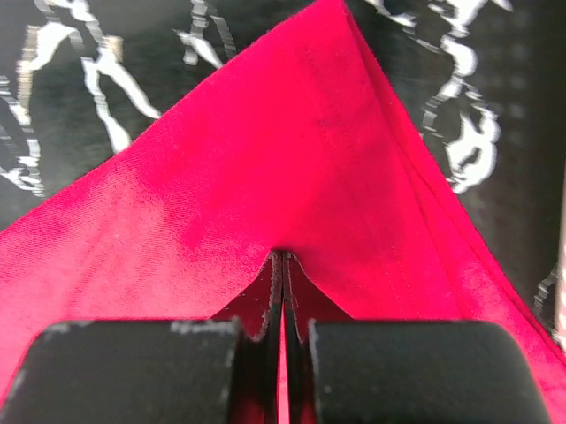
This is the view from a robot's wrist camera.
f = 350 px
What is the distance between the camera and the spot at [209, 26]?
roughly 11.5 cm
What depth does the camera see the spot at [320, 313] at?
roughly 8.4 cm
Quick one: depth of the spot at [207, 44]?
roughly 11.7 cm
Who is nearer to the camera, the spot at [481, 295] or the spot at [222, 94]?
the spot at [222, 94]
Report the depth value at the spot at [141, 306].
roughly 16.1 cm
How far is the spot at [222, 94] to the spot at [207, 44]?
roughly 1.7 cm
